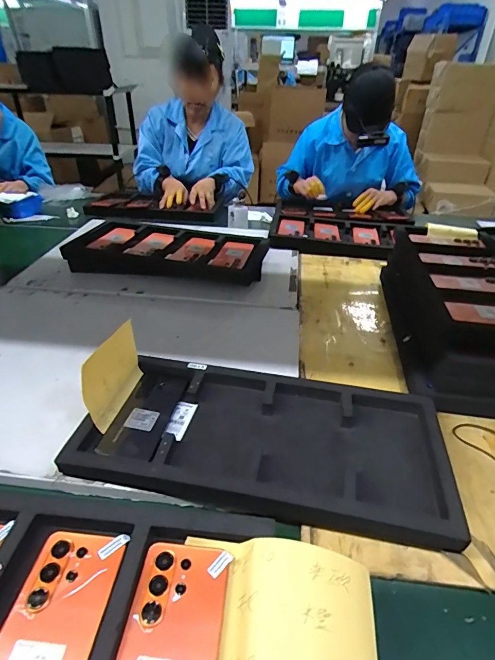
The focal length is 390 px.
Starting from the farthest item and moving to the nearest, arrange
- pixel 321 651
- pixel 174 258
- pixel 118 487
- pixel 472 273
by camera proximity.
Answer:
pixel 174 258 → pixel 472 273 → pixel 118 487 → pixel 321 651

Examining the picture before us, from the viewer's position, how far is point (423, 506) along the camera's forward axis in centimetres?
44.6

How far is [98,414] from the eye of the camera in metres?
0.54

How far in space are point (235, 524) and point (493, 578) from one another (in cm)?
29.3

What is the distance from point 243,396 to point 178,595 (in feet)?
0.97

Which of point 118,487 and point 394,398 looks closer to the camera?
point 118,487

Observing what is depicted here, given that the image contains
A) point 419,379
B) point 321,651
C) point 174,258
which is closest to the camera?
point 321,651

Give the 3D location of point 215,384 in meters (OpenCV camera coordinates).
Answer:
(-0.052, 0.088, 0.618)

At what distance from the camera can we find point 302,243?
3.758 ft

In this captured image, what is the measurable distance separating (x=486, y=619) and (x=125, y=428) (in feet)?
1.54

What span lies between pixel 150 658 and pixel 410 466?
0.36 m

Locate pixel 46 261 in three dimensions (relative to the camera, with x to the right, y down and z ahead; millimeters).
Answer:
(-547, -186, 1048)

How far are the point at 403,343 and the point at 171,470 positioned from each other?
495 mm

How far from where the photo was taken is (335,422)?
56.2 centimetres

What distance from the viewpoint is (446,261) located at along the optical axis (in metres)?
0.81

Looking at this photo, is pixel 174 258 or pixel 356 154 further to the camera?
pixel 356 154

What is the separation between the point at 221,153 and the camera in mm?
1558

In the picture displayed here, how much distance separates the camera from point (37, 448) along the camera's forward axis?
1.746 ft

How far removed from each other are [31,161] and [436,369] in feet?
7.30

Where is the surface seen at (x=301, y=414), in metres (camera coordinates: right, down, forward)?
(0.080, 0.126, 0.575)

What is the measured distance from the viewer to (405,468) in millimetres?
495

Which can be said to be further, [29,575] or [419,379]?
[419,379]

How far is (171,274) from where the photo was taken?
0.97 m
